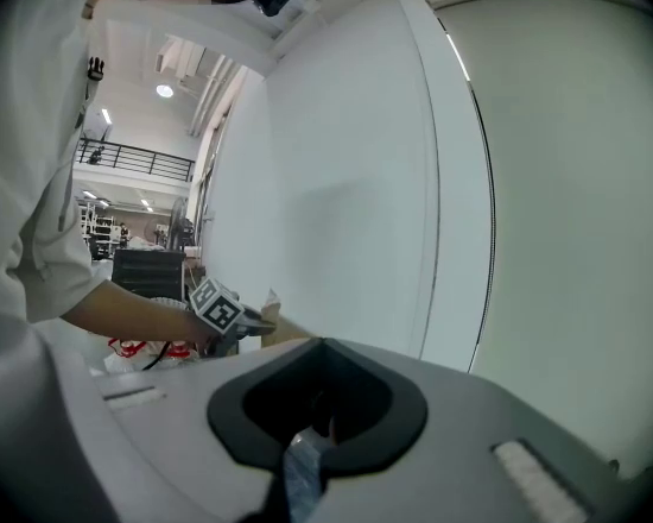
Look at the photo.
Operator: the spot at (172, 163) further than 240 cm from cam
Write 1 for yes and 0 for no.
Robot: 1
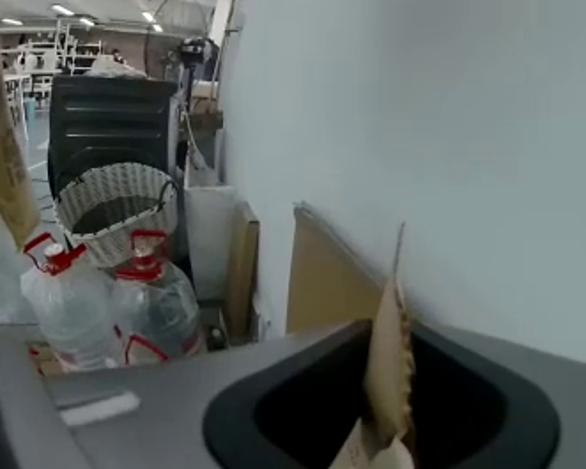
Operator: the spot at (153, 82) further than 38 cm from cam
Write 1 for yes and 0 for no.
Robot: 1
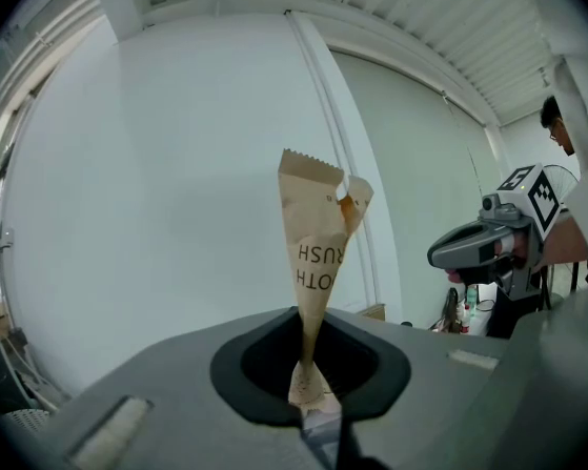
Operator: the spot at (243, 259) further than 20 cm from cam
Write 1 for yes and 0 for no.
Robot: 1
